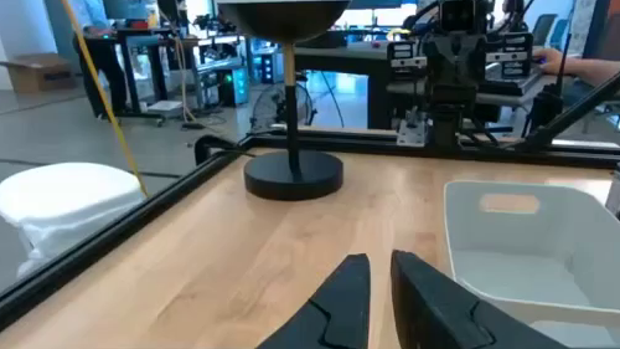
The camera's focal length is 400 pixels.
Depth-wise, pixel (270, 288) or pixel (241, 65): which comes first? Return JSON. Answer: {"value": "pixel (270, 288)"}
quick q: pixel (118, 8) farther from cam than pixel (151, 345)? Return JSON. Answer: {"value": true}
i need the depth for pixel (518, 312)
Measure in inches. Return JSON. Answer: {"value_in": 8.8}
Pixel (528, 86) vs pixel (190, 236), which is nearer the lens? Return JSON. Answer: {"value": "pixel (190, 236)"}
